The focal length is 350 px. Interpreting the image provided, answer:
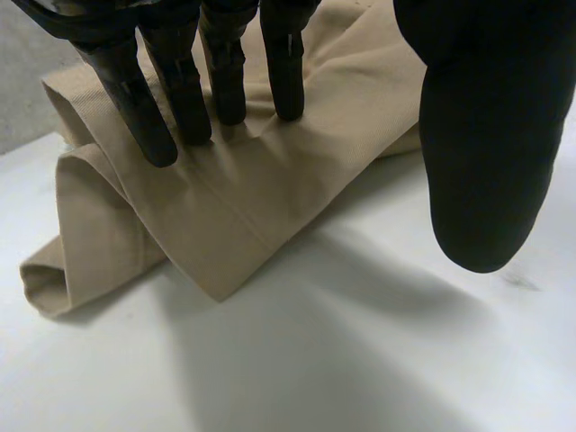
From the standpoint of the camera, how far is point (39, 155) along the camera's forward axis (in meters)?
0.487

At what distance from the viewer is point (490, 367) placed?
6.68 inches

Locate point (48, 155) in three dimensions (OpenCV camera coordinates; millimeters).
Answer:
(-329, -87, 479)

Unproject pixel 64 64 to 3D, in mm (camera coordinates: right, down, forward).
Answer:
(-363, -250, 565)

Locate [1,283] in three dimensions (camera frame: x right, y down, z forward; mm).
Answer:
(-226, 51, 276)

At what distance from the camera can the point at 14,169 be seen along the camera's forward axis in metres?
0.461

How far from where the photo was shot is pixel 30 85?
21.69 inches

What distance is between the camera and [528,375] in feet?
0.540

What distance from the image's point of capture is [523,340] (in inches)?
6.97

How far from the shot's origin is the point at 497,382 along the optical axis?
16.4 cm

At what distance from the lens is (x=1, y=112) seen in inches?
21.39

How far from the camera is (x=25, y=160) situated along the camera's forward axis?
1.579ft
